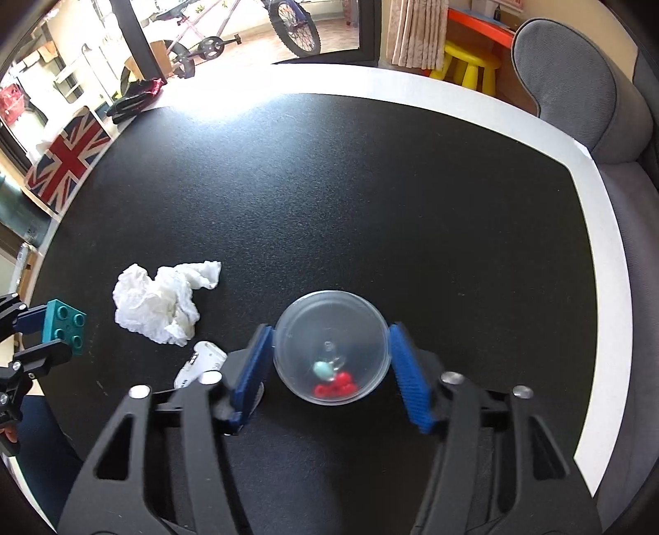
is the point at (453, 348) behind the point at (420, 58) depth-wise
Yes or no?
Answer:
No.
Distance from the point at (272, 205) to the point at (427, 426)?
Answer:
6.1 in.
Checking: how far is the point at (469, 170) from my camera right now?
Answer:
6.6 in.
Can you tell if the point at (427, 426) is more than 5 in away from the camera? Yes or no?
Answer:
No.
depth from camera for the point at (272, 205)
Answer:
6.6 in.
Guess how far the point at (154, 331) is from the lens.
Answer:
4.7 in.
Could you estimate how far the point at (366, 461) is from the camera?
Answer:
4.0 in.
